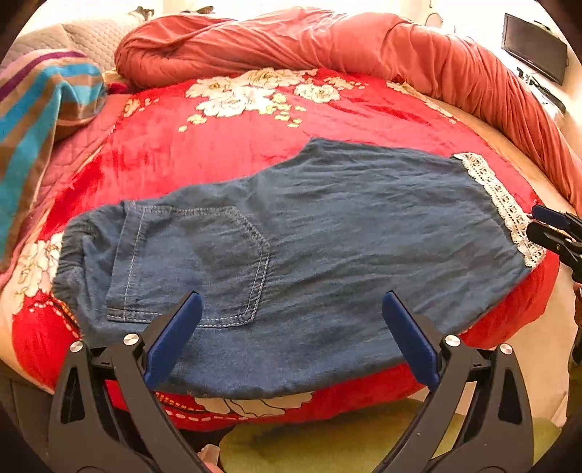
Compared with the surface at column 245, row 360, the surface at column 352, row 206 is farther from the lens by three inches.
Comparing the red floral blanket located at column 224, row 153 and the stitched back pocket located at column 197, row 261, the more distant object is the red floral blanket.
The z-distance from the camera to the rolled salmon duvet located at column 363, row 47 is nineteen inches.
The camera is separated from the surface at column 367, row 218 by seven inches.
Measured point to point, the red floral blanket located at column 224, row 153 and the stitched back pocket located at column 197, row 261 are six inches apart.
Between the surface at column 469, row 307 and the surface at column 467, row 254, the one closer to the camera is the surface at column 469, row 307.
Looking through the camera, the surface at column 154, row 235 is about six inches away.
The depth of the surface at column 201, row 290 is five inches.
